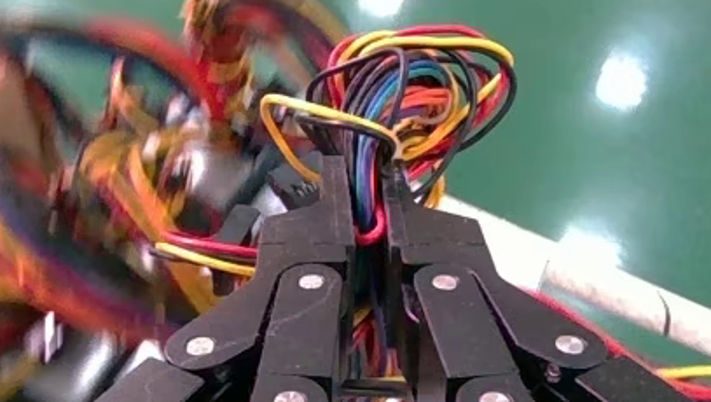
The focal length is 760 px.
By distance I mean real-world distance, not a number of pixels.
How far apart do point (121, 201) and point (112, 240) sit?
16 millimetres

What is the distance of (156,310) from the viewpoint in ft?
0.980

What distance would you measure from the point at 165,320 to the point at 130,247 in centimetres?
3.4

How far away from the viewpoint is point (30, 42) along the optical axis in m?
0.354

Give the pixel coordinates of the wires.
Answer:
(407, 91)

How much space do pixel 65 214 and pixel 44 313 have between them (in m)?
0.044

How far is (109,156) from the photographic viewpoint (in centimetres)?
32.6

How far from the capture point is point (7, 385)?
30.7 cm

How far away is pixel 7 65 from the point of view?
389 mm

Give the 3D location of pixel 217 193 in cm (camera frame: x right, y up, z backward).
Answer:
(-7.4, 0.4, -40.1)

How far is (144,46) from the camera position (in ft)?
1.191

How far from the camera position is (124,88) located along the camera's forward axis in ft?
1.332

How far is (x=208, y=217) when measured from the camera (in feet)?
1.284

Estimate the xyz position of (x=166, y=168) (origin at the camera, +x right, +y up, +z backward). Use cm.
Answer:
(-8.9, 1.5, -35.5)
